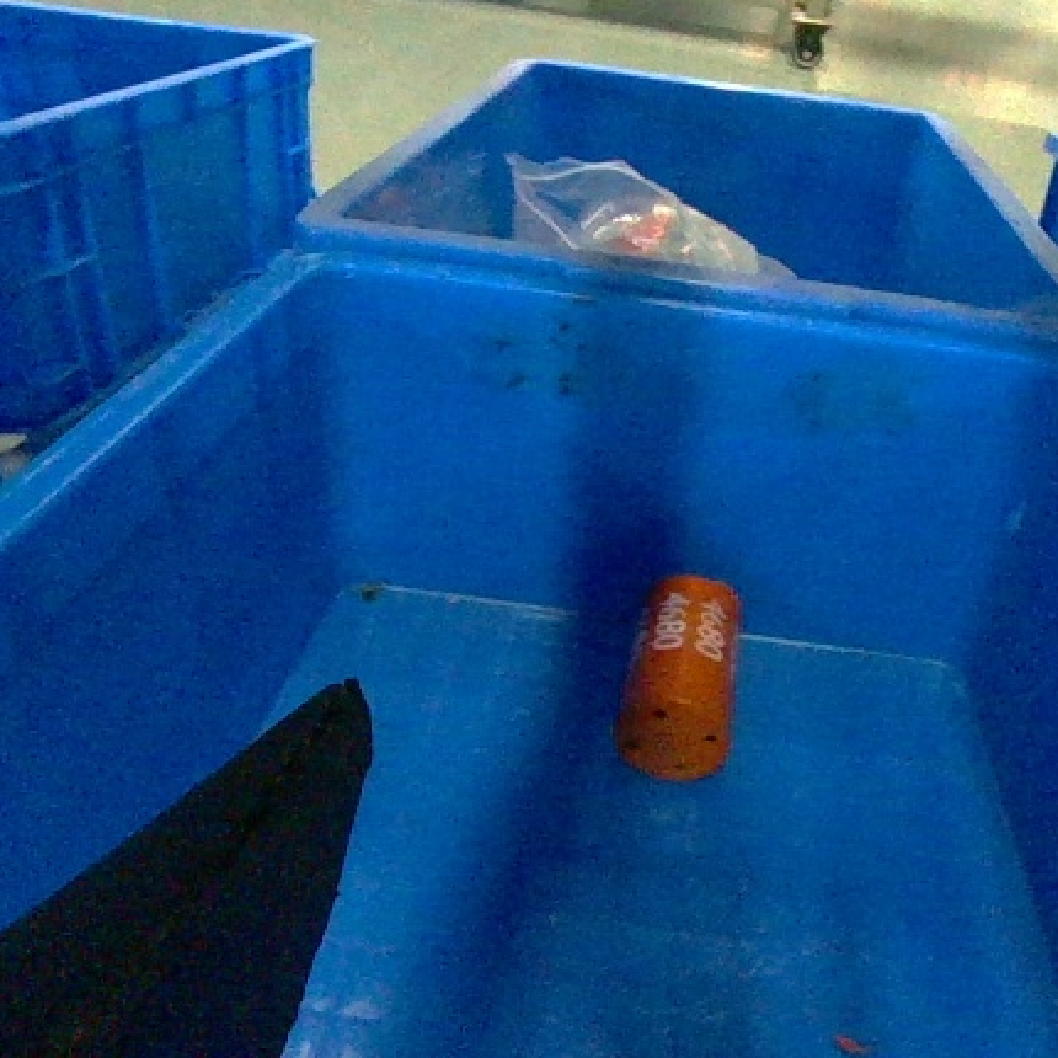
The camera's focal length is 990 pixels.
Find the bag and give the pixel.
(626, 215)
